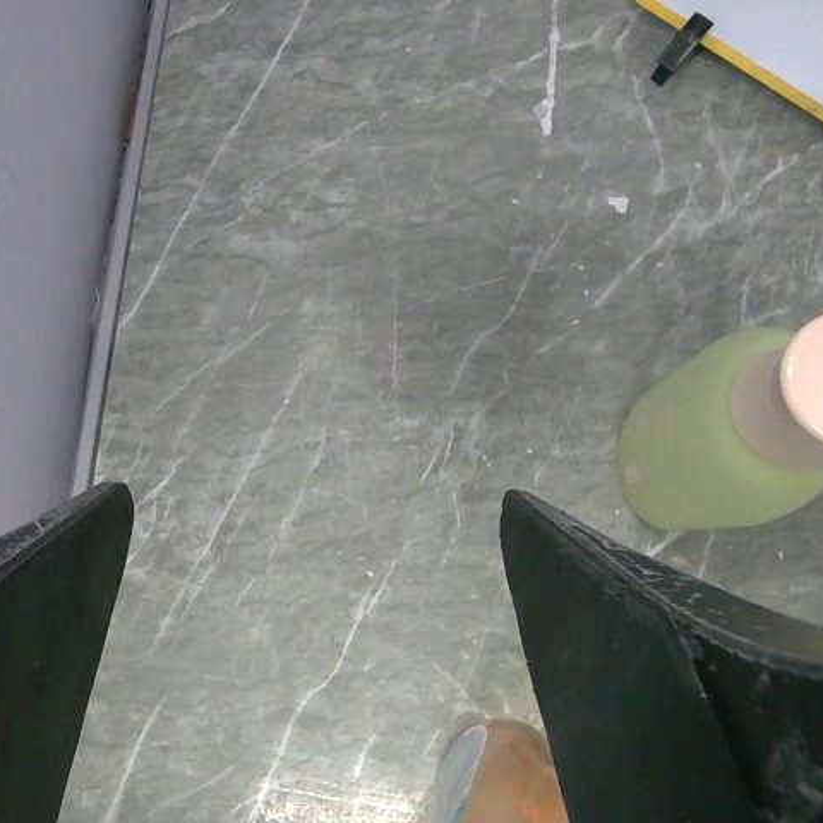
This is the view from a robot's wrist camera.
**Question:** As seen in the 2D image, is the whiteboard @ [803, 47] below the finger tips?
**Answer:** No.

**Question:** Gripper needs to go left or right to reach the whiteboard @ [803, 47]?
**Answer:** The side of the gripper that the whiteboard @ [803, 47] is on is the right.

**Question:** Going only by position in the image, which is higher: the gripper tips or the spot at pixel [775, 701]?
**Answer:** In the image, the gripper tips appear higher than the spot at pixel [775, 701].

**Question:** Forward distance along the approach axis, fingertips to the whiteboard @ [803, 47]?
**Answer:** The remaining forward travel before the fingers are even with the whiteboard @ [803, 47] is 0.326m.

